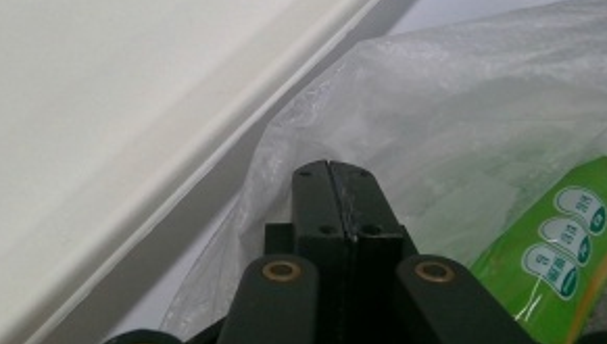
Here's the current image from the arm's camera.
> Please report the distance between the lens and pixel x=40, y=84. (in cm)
10.9
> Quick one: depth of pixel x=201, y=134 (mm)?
113
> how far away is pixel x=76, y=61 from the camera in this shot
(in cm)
11.4
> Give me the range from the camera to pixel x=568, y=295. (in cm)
9.5
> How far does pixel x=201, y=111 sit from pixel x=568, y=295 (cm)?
9.4
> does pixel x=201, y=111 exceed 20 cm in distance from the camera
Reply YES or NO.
NO
